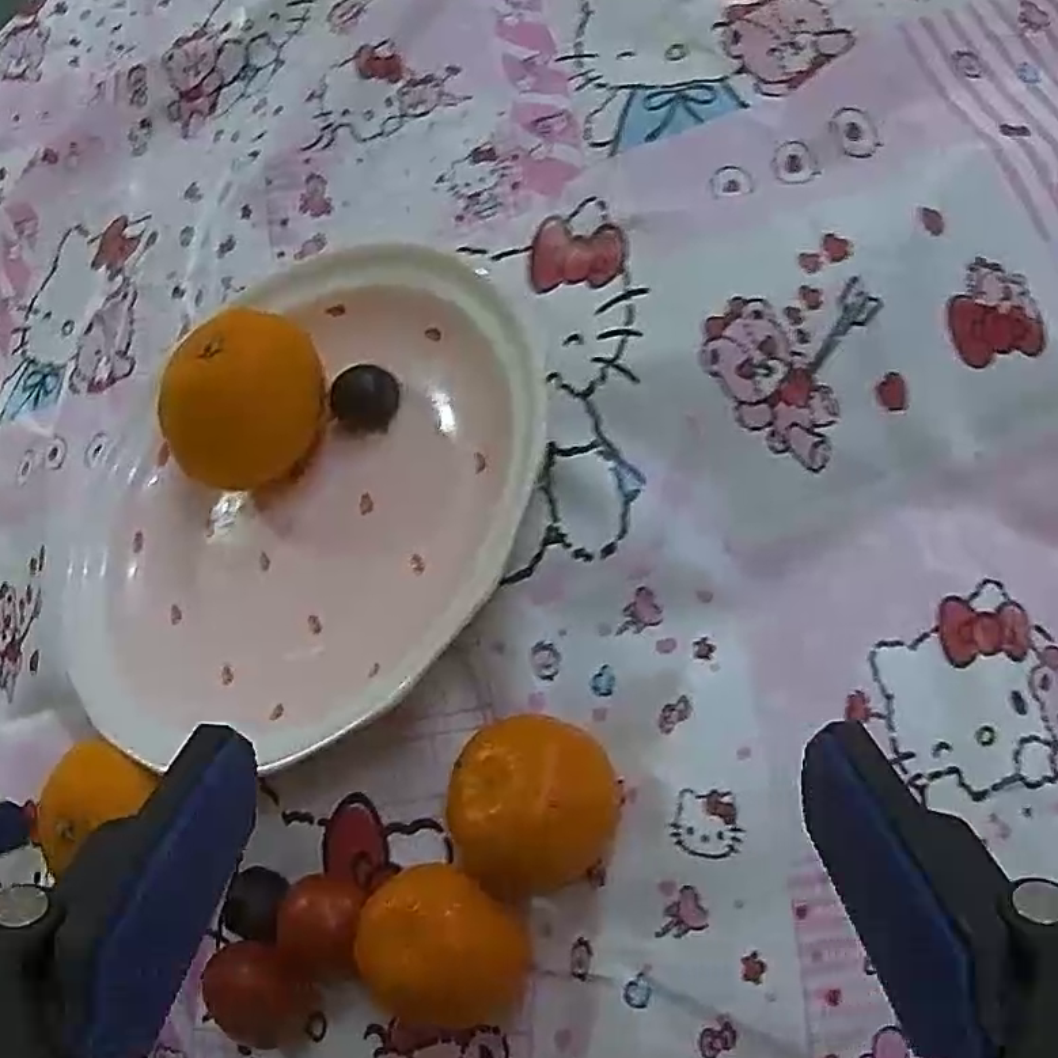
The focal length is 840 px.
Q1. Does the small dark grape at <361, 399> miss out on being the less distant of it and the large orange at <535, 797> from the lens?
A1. Yes.

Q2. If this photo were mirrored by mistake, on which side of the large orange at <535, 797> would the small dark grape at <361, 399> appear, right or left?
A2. Right.

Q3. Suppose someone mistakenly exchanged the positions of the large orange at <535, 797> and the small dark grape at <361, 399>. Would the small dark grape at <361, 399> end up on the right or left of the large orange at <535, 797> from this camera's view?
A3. Right.

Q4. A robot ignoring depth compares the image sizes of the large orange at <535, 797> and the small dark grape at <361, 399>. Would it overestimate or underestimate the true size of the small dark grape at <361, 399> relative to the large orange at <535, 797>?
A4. Underestimate.

